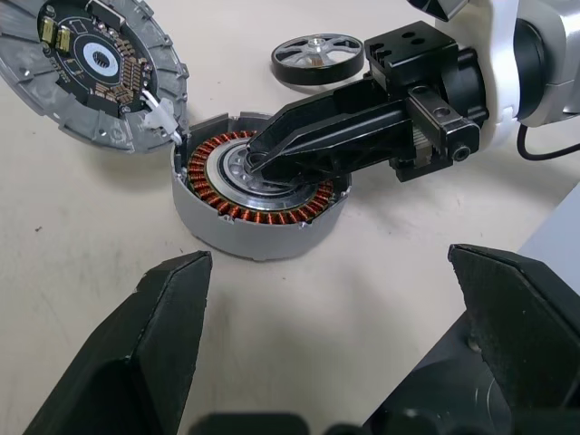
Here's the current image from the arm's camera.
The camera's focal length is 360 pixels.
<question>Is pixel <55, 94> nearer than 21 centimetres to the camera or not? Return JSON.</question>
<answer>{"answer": true}</answer>
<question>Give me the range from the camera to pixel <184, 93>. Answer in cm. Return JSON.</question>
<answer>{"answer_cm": 18.5}</answer>
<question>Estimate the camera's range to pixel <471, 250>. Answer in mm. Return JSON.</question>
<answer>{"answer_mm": 94}</answer>
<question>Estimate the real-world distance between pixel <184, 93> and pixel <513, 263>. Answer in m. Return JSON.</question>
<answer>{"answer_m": 0.167}</answer>
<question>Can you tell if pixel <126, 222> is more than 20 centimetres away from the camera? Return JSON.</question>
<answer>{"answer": false}</answer>
